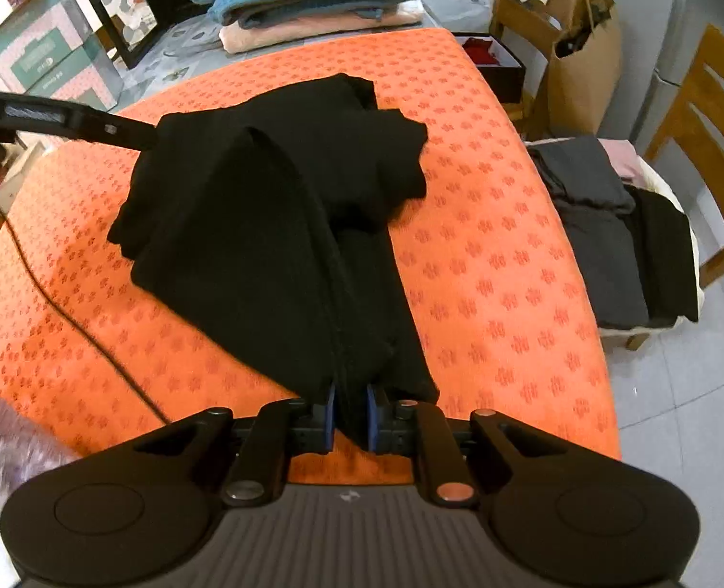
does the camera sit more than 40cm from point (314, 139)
nope
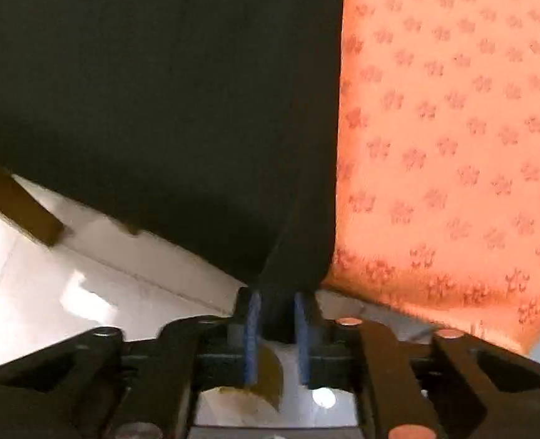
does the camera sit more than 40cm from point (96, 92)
nope
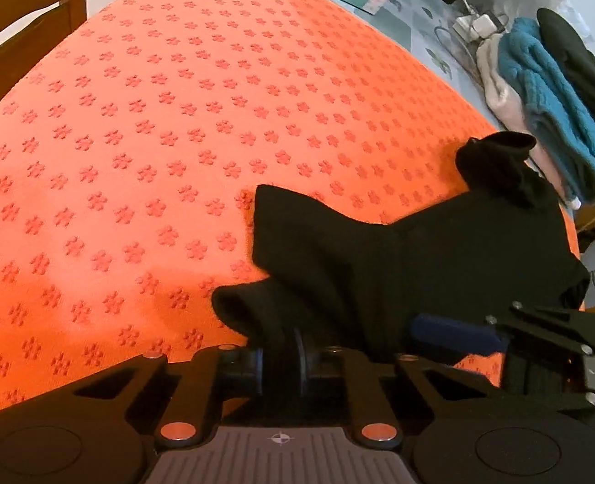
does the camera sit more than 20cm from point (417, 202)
yep
